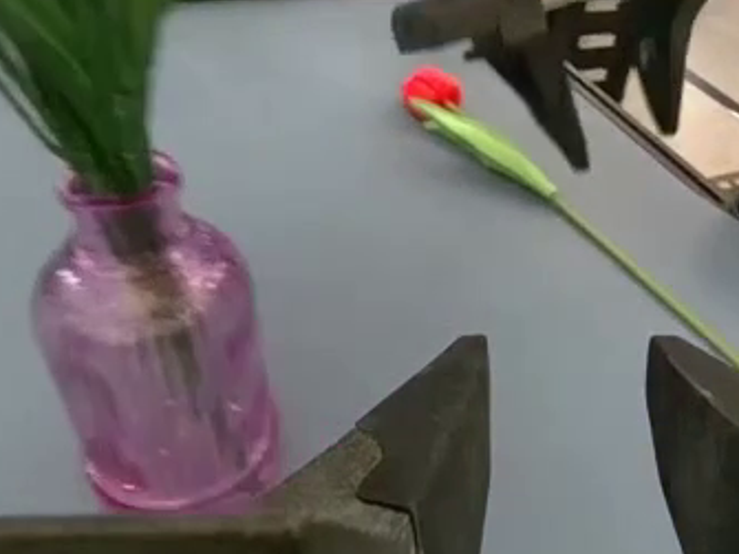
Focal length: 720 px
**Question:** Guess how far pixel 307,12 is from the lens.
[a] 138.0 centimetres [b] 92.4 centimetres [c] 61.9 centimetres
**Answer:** c

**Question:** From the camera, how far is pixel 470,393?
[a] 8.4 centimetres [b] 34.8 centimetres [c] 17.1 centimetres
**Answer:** a

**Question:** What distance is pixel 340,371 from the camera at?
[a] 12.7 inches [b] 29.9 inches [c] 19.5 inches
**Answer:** a

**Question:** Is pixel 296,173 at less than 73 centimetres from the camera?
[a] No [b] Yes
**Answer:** b

